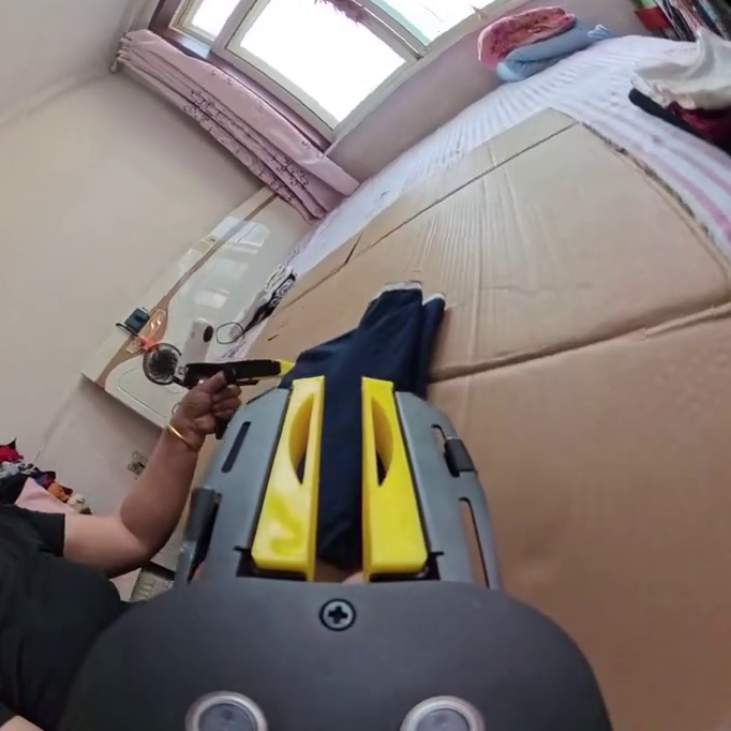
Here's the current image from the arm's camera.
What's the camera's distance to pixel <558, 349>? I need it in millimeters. 229 millimeters
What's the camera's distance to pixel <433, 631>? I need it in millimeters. 38 millimeters
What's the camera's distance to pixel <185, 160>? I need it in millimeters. 2040 millimeters
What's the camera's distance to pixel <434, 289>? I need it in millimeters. 431 millimeters
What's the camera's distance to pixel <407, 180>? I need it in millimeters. 1247 millimeters
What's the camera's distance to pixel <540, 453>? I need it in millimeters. 192 millimeters
